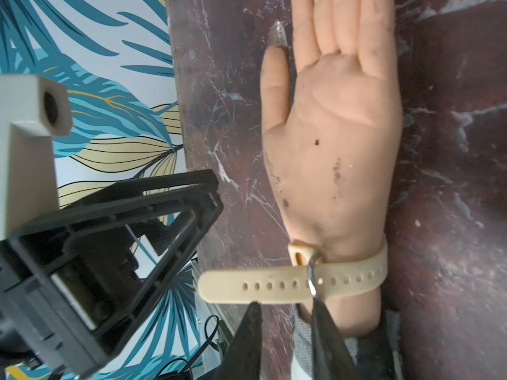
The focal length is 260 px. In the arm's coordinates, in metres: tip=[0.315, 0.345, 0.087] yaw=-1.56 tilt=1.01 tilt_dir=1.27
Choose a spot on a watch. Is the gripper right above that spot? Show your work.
Watch: at (344, 279)
Where the gripper would land: (359, 278)
Offset right in the picture ≈ -0.003 m
Offset up in the picture ≈ -0.001 m
Picture right, in the arm's axes = (cos(yaw), sin(yaw)) = (cos(-1.56), sin(-1.56)) = (0.011, -1.000)
Picture up, in the arm's axes = (-sin(yaw), cos(yaw)) = (1.000, 0.011)
Move = offset right × picture right + offset up × picture up = -0.003 × (0.011, -1.000) + (-0.001) × (1.000, 0.011) = (-0.001, 0.003) m
Goal = tip + move = (0.315, 0.345) + (-0.001, 0.003) = (0.314, 0.348) m
Distance to move = √((-0.001)² + 0.003²) = 0.003 m
Lined up (within 0.02 m)? 0.003 < 0.02, so yes
